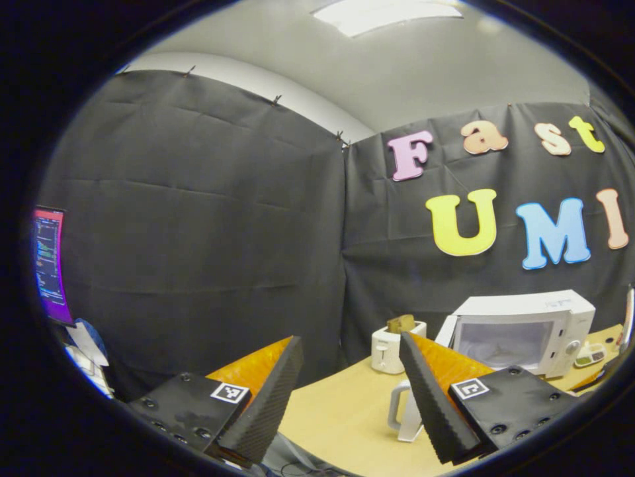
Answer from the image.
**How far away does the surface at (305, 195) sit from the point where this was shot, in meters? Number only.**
1.095

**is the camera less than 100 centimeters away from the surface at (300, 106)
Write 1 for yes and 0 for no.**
0

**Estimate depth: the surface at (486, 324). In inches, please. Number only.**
15.4

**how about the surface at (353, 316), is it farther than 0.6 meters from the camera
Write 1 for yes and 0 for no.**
1

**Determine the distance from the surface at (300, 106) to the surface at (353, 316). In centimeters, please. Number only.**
239.8

